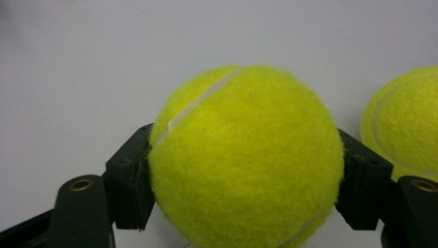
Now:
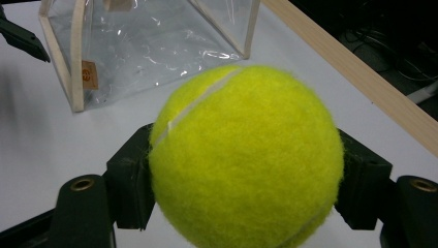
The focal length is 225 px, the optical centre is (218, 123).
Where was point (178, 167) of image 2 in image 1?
moved
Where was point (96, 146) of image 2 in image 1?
[65, 18]
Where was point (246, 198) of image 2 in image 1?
moved
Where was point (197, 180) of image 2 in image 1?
moved
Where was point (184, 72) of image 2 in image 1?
out of view
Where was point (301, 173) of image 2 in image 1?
moved
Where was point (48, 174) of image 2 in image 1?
[12, 47]
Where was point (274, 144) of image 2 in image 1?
moved
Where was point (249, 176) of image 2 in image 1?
moved
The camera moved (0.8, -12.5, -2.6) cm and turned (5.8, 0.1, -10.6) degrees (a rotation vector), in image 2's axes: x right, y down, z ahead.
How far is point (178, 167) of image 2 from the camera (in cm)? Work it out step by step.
In image 1: it moved, so can't triangulate
Depth ≈ 6.4 cm
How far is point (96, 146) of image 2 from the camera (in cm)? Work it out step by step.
In image 1: (65, 18)
Lens distortion: small
With the camera's turn undone = (65, 18) rotated by (-5.8, -0.1, 10.6) degrees = (90, 20)
Disparity in y = 20 − 146 = -126 px
Pixels from centre = 20 − 123 = -103 px
Depth = (focal length × move down − pixels from centre × move ahead) ÷ disparity = (225 × (-12.5) − (-103) × (-2.6)) ÷ (-126) = (-2812.5 − 267.8) ÷ (-126) = -3080.3 ÷ (-126) = 24.4 cm
